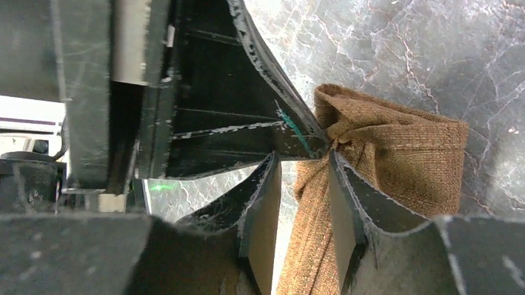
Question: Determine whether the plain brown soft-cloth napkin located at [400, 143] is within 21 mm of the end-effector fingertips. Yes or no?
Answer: No.

